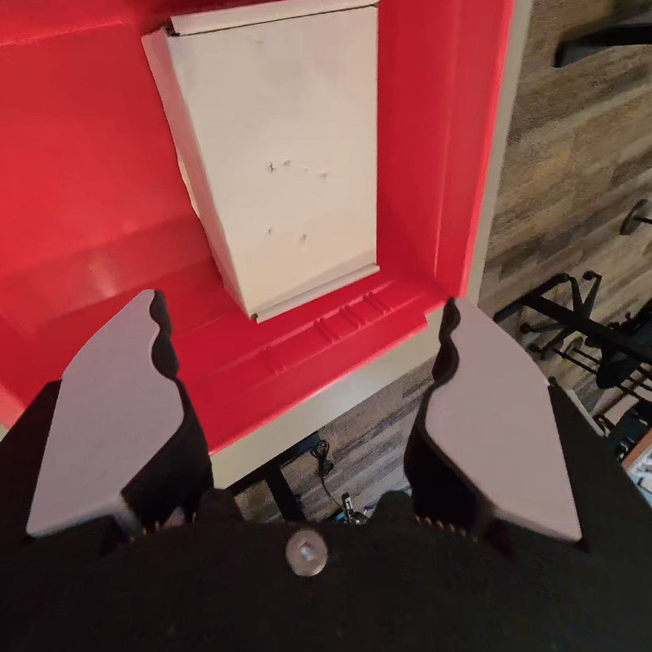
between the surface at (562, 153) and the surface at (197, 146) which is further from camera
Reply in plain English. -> I think the surface at (562, 153).
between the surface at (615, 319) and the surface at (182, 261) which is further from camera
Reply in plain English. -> I think the surface at (615, 319).
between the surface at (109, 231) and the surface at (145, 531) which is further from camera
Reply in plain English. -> I think the surface at (109, 231).
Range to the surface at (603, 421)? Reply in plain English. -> Around 366.6 centimeters.
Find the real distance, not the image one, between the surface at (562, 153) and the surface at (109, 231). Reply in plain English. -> roughly 200.0 centimeters
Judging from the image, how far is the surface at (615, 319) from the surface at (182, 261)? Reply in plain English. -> Roughly 433.1 centimeters in a straight line.
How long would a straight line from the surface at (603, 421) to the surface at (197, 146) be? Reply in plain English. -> Estimated: 461.2 centimeters.
